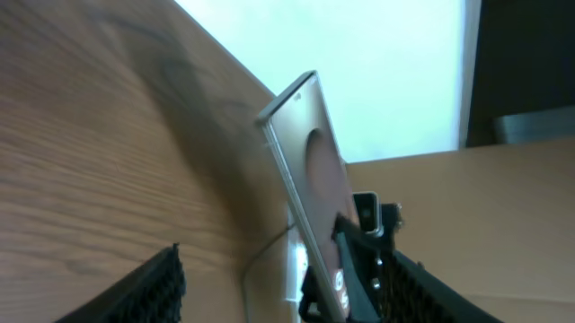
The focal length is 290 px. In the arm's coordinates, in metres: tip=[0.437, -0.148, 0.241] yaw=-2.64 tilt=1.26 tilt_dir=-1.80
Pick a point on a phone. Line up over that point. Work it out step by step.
Phone: pixel (292, 119)
Spot straight below the gripper: left of the image
Offset right in the image ≈ 0.035 m
Offset up in the image ≈ 0.073 m
Image right, in the arm's axes = (cos(yaw), sin(yaw)) = (cos(-2.64), sin(-2.64)) = (-0.877, -0.481)
Image up, in the arm's axes = (-sin(yaw), cos(yaw)) = (0.481, -0.877)
Move = offset right × image right + offset up × image up = 0.035 × (-0.877, -0.481) + 0.073 × (0.481, -0.877) = (0.004, -0.081) m
Target = tip + move = (0.437, -0.148) + (0.004, -0.081) = (0.441, -0.229) m
Length of the move = √(0.004² + (-0.081)²) = 0.081 m
Already lined up (within 0.02 m)? 0.081 ≥ 0.02, so no
